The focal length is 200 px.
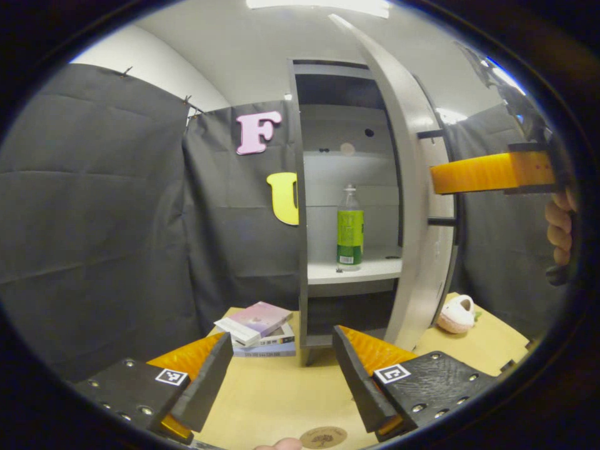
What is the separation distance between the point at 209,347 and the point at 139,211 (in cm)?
95.2

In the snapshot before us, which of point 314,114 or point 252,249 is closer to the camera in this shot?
point 314,114

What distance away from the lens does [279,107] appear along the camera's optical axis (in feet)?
3.65

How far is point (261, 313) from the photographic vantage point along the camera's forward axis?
0.69 metres

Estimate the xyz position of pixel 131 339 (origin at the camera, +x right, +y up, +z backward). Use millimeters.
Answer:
(-767, -620, -527)

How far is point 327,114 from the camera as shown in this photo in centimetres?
67.2

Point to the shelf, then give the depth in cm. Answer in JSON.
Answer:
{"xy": [354, 270], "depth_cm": 46.0}

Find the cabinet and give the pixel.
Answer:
[307, 187]

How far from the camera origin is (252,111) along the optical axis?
3.660 ft

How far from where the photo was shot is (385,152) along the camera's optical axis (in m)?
0.69

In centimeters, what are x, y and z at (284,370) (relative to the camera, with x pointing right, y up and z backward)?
(-2.8, -51.2, -46.3)

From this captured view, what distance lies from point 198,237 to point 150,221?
0.30m

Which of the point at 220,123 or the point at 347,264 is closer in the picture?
the point at 347,264

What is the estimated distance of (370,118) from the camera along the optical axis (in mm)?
680

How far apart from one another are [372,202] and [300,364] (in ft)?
2.23

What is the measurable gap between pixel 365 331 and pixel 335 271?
245 millimetres

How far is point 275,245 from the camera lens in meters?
1.05

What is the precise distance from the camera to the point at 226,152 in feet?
3.56

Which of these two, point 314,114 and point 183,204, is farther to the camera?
point 183,204
